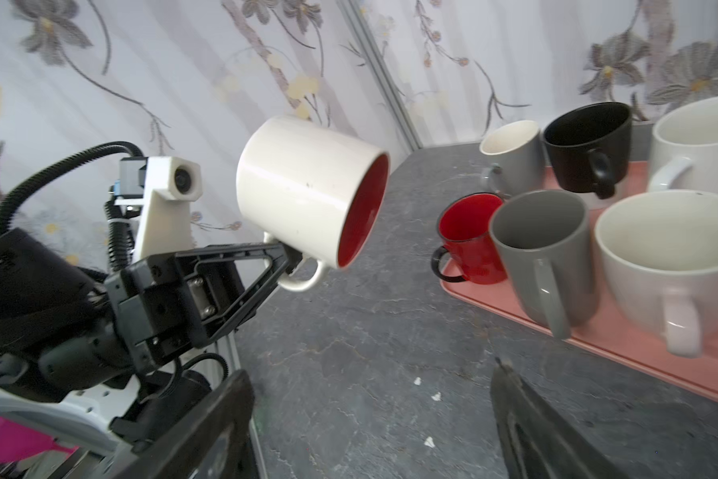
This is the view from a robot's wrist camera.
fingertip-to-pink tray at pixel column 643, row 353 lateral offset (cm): 24.0 to the right
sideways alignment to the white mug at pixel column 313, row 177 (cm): 3.1 to the left
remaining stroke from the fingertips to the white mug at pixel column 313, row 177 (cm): 9.2
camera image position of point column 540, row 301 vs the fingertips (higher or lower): higher
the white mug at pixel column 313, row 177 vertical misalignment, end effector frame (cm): 4.3 up
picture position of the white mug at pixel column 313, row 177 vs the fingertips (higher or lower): higher
